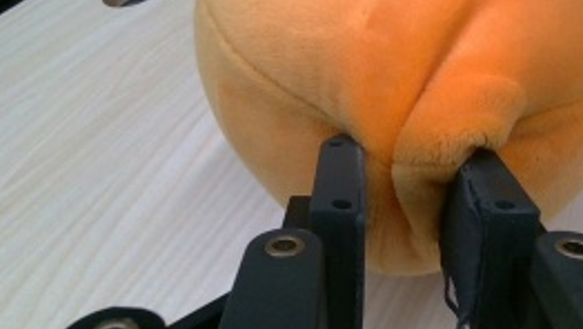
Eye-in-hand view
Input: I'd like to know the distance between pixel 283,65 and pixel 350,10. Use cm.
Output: ~1.7 cm
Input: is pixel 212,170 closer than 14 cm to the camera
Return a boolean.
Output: false
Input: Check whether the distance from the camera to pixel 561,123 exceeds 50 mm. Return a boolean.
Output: true
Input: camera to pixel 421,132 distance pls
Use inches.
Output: ~3.3 in
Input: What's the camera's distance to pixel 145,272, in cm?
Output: ~22.1 cm
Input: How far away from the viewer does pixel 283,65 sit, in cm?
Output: ~9.4 cm
